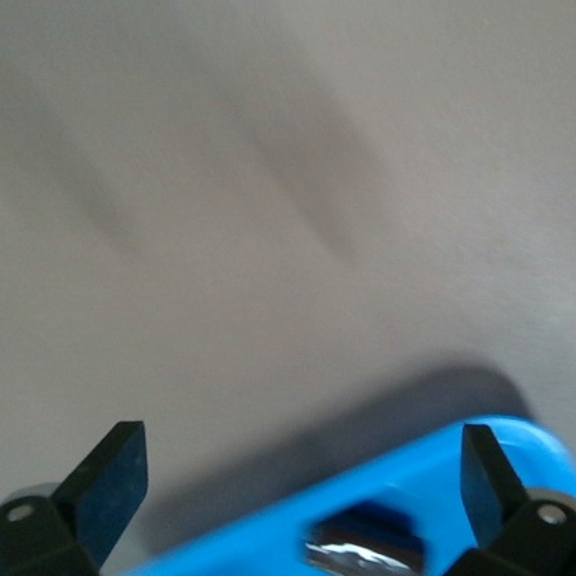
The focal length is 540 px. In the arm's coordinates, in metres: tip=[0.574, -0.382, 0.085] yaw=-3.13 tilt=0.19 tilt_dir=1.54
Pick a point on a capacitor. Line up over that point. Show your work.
Capacitor: at (368, 542)
Going straight down, the gripper lands at: (316, 329)
Error right in the picture ~ 0.023 m
Error up in the picture ~ -0.106 m
Picture right, in the arm's axes = (cos(yaw), sin(yaw)) = (cos(-3.13), sin(-3.13)) = (-1.000, -0.012)
Picture up, in the arm's axes = (-sin(yaw), cos(yaw)) = (0.012, -1.000)
Move = error right * picture right + error up * picture up = 0.023 * (-1.000, -0.012) + (-0.106) * (0.012, -1.000) = (-0.024, 0.106) m
Target = tip + move = (0.574, -0.382) + (-0.024, 0.106) = (0.550, -0.276) m
Distance to move = sqrt((-0.024)**2 + 0.106**2) = 0.109 m
Lined up before the move (within 0.02 m)? 0.109 >= 0.02, so no
